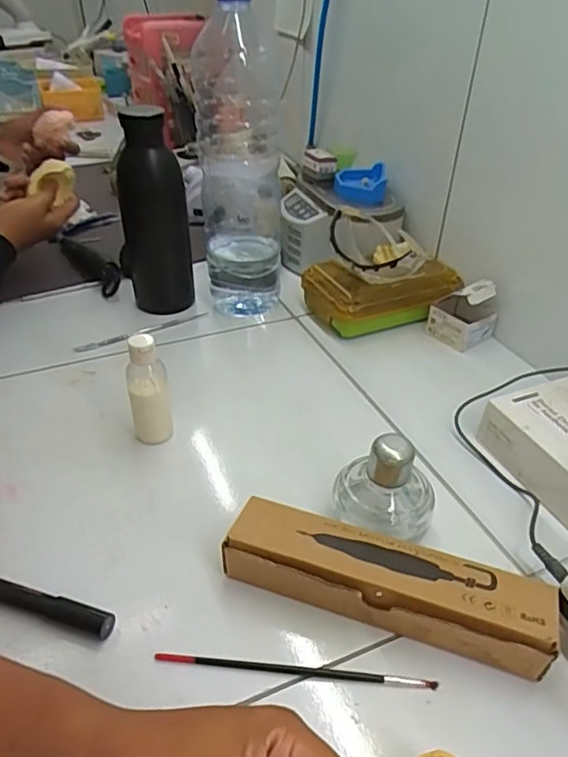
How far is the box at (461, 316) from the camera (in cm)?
63.6
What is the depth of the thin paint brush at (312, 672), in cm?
35.2
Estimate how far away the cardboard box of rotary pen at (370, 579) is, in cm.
38.0
